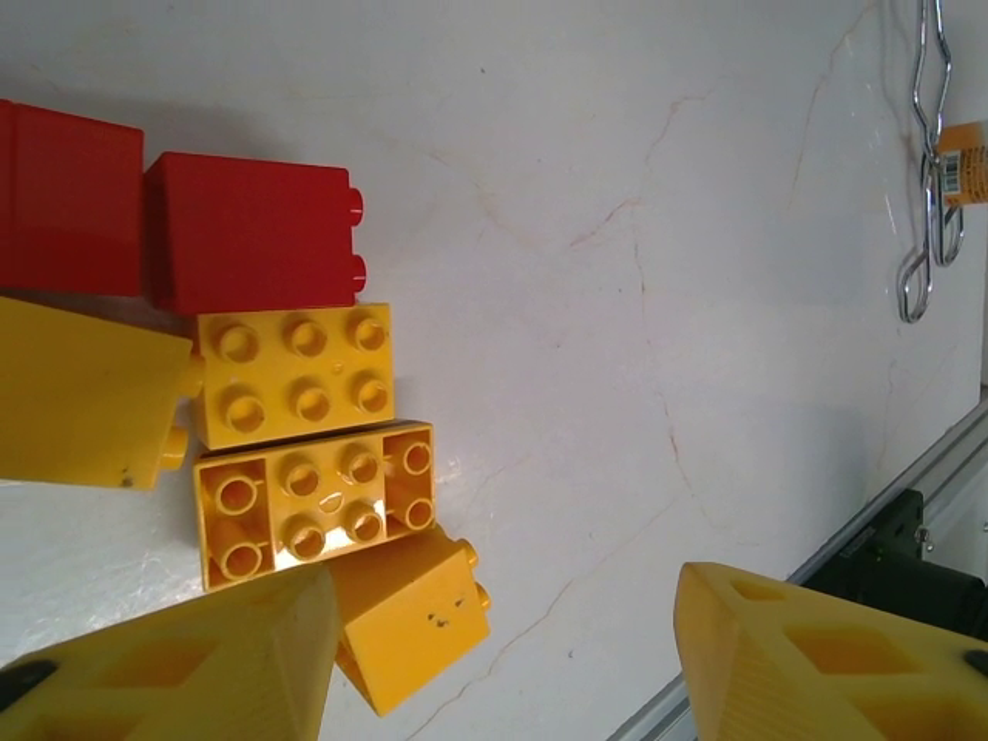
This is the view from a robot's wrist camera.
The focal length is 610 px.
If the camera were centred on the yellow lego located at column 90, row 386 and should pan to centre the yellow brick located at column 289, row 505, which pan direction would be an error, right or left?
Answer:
left
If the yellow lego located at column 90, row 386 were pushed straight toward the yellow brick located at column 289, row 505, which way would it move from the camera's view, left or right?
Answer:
right
